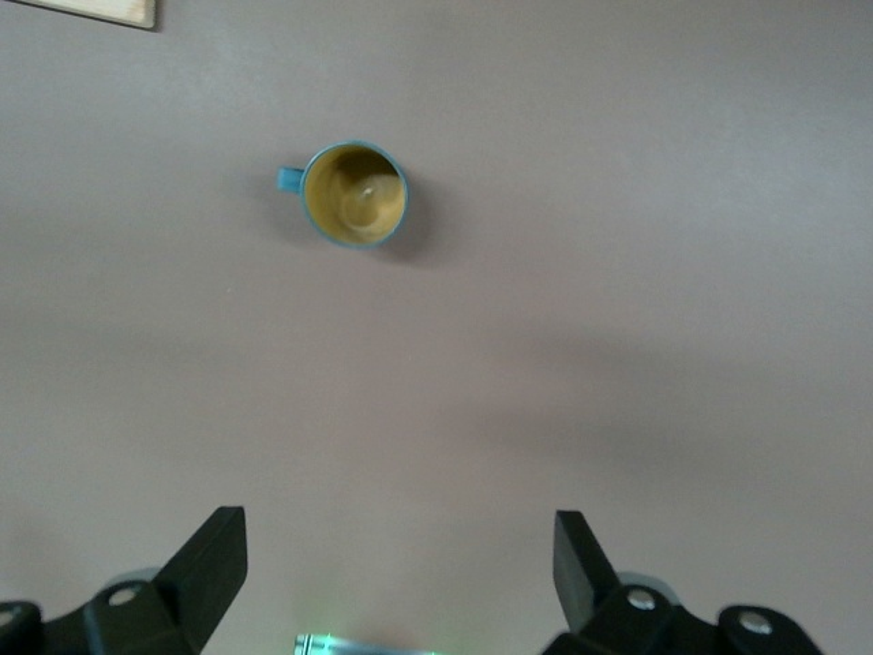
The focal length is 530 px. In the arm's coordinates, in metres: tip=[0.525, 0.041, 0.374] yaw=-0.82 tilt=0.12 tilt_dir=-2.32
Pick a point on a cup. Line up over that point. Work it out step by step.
Cup: pixel (352, 190)
Going straight down, the gripper lands at: (422, 299)
Gap right in the image: about -0.065 m
Gap up in the image: about 0.107 m
Image right, in the arm's axes = (cos(yaw), sin(yaw)) = (cos(-0.82), sin(-0.82)) = (0.682, -0.731)
Image up, in the arm's axes = (-sin(yaw), cos(yaw)) = (0.731, 0.682)
Move = gap right * image right + gap up * image up = -0.065 * (0.682, -0.731) + 0.107 * (0.731, 0.682) = (0.034, 0.120) m
Target = tip + move = (0.525, 0.041) + (0.034, 0.120) = (0.559, 0.161) m
Distance to move = sqrt(0.034^2 + 0.120^2) = 0.125 m
Lined up already (within 0.02 m)? 0.125 >= 0.02, so no
